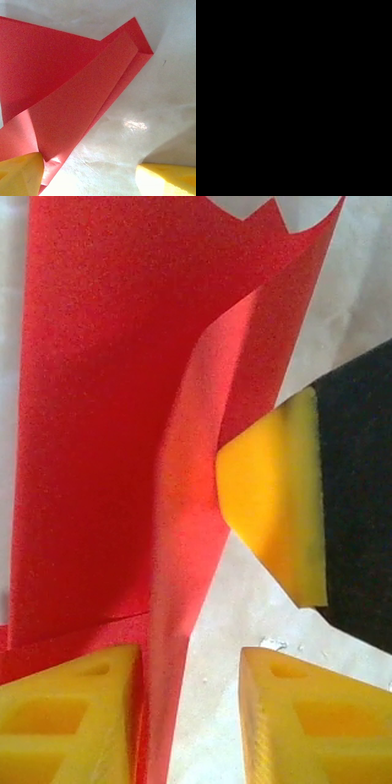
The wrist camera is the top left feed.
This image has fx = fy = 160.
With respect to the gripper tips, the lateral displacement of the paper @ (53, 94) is 2.6 cm left.
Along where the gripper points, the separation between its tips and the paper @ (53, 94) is 0.7 cm.
